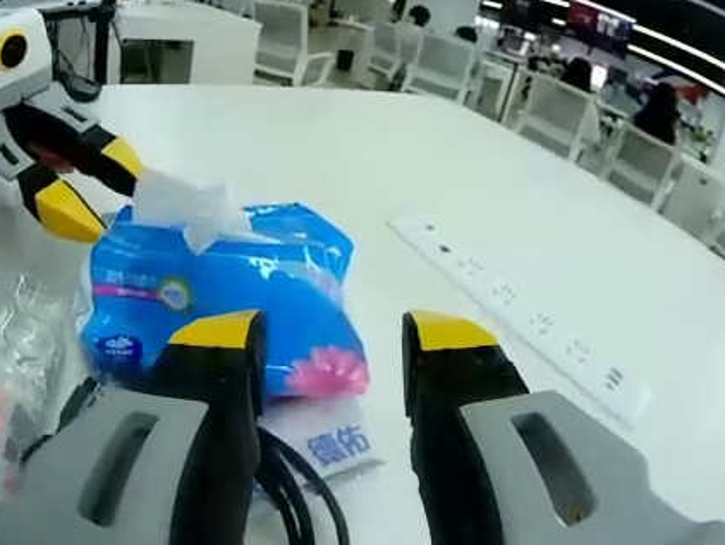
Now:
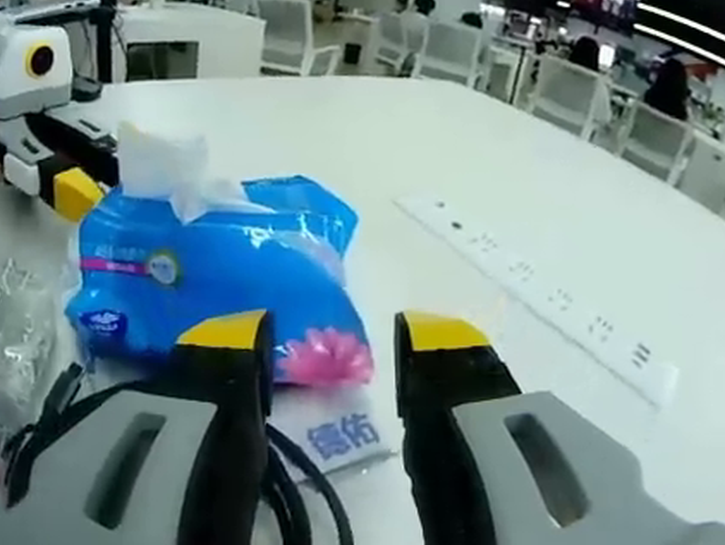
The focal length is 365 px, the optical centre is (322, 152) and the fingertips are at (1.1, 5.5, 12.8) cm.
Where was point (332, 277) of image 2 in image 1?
[334, 303]
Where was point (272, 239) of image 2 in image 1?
[279, 270]
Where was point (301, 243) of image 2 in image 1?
[306, 273]
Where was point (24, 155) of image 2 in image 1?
[3, 167]
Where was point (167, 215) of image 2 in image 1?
[179, 245]
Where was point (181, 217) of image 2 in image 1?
[193, 248]
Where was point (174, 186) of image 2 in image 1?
[188, 220]
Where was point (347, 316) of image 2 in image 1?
[348, 336]
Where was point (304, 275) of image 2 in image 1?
[309, 302]
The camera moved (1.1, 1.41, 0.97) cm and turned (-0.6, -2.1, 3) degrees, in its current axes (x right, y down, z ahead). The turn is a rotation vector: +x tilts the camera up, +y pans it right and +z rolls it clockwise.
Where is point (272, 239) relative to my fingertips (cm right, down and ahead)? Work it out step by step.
Same point in image 1: (279, 270)
Lens distortion: small
Corrected for the turn = (279, 270) rotated by (0.6, 2.1, -3) degrees = (299, 267)
Disparity in y = 267 - 239 = 28 px
Pixels from centre = 267 - 152 = 115 px
Depth = (focal length * move down - pixels from centre * move ahead) / disparity = (365 * 1.41 - 115 * 0.97) / 28 = (514.65 - 111.55) / 28 = 403.1 / 28 = 14.4 cm
Right of the camera = (x - centre x) * depth / focal length = (272 - 322) * 14.4 / 365 = -2.0 cm
Down from the camera = (y - centre y) * depth / focal length = (239 - 152) * 14.4 / 365 = 3.4 cm
From the fingertips = (right, down, depth) - fingertips = (-2.0, 3.4, 14.4) - (1.1, 5.5, 12.8) = (-3.1, -2.1, 1.6) cm
Between the fingers? no
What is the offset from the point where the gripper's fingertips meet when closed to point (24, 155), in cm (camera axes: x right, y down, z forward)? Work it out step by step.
Same point in image 1: (3, 167)
Lens distortion: too large to triangulate
Estimated depth ≈ 18.2 cm
Right of the camera ≈ -19.7 cm
Down from the camera ≈ 0.2 cm
From the fingertips = (right, down, depth) - fingertips = (-19.7, 0.2, 18.2) - (1.1, 5.5, 12.8) = (-20.8, -5.3, 5.4) cm
Between the fingers? no
